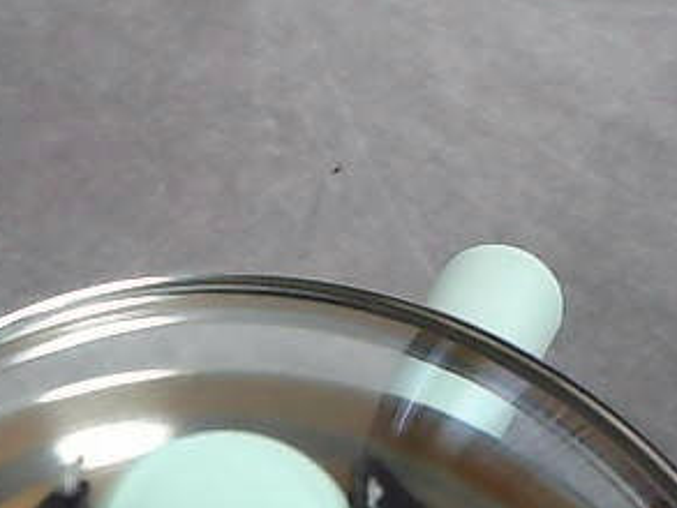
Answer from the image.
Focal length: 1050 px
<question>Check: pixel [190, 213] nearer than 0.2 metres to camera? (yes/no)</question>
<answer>No.</answer>
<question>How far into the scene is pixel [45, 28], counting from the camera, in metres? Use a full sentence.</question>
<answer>Pixel [45, 28] sits 0.577 metres from the camera.</answer>
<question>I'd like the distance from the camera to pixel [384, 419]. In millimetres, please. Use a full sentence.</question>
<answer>Measured from the camera, pixel [384, 419] is 183 millimetres away.</answer>
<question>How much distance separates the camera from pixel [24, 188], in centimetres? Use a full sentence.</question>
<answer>The camera is separated from pixel [24, 188] by 46.8 centimetres.</answer>
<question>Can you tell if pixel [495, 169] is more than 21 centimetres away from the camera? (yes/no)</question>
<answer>Yes.</answer>
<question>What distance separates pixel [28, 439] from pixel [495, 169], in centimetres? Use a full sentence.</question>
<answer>The real-world distance between pixel [28, 439] and pixel [495, 169] is approximately 36.1 centimetres.</answer>
